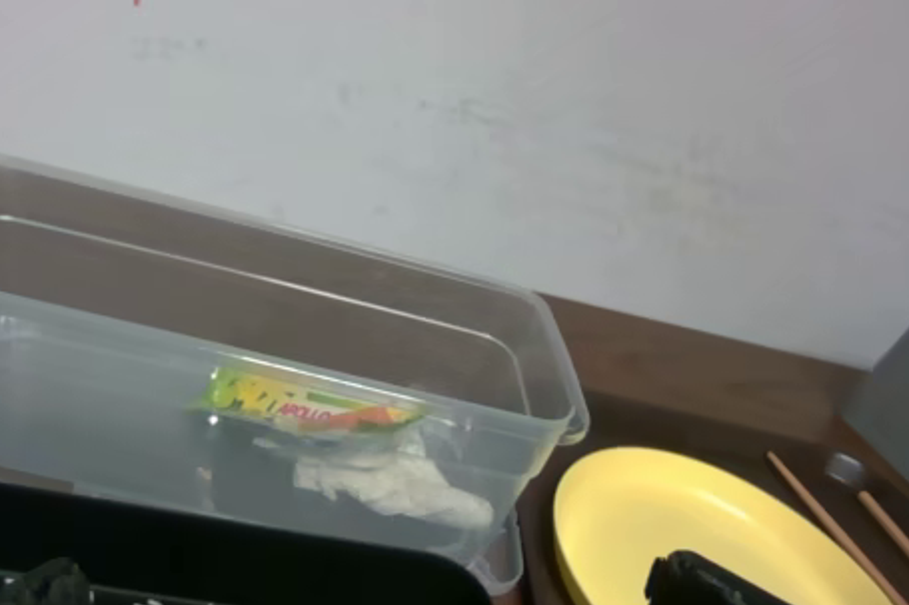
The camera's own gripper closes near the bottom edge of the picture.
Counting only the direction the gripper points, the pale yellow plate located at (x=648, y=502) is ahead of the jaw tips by 9.4 inches.
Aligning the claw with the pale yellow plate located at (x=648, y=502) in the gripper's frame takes 6.6 inches right and 6.8 inches down.
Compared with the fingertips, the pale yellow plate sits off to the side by 6.6 inches right.
